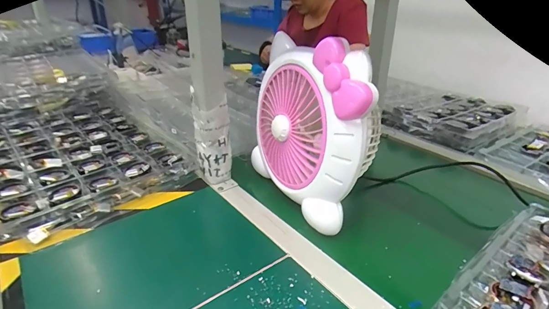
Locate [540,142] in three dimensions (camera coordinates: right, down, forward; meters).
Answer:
(0.578, -0.026, 0.741)

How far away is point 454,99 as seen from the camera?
0.918 m

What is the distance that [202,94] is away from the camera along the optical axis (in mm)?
556

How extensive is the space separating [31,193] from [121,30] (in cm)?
88.1

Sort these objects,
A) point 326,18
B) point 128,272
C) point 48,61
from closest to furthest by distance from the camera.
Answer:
1. point 128,272
2. point 48,61
3. point 326,18

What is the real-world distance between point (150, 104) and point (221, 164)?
295 millimetres

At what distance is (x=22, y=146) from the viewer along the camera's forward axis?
640mm

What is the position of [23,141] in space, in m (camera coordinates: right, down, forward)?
(-0.497, -0.027, 0.673)

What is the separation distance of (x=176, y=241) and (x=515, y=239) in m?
0.502

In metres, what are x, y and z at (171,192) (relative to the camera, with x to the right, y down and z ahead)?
(-0.174, 0.063, 0.573)

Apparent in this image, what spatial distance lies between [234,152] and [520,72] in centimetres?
126.4

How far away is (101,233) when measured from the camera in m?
0.500

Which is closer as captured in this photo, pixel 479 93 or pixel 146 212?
pixel 146 212

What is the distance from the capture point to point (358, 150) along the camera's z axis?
1.383ft

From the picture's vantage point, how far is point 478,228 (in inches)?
23.84

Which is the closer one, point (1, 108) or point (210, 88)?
point (210, 88)

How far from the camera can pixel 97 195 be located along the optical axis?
51.3 centimetres

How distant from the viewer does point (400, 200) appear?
0.623 meters

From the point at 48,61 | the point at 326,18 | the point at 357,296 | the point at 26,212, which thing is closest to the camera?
the point at 357,296

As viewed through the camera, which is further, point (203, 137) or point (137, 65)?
point (137, 65)

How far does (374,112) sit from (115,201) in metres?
0.414

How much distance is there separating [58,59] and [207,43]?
65.8cm

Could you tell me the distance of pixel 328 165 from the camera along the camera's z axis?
445mm
